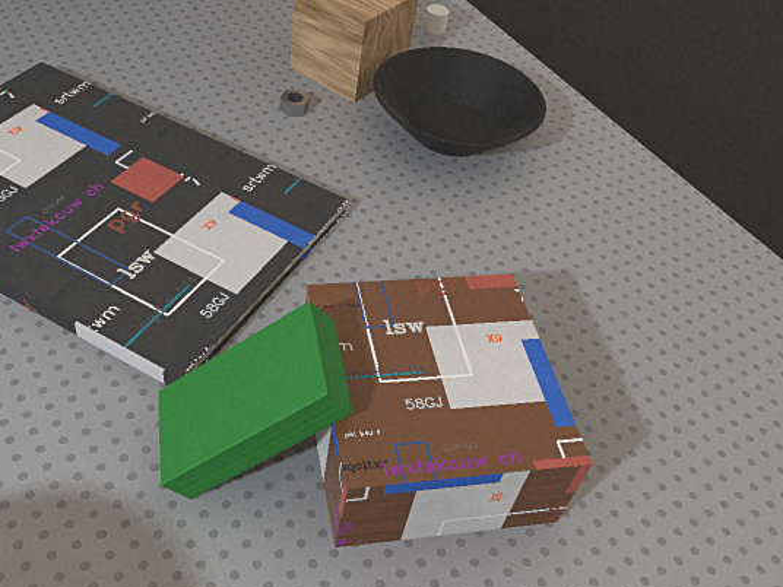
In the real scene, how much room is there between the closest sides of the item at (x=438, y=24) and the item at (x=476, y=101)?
6.7 centimetres.
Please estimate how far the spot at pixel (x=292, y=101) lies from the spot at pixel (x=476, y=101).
11.5 centimetres.
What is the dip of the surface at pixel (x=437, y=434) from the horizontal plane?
0 degrees.
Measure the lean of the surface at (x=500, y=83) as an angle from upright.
44 degrees.
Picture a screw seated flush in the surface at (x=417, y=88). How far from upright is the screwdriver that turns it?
45 degrees.
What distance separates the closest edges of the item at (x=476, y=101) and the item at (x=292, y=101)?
4.1 centimetres.
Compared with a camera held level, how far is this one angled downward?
45 degrees.
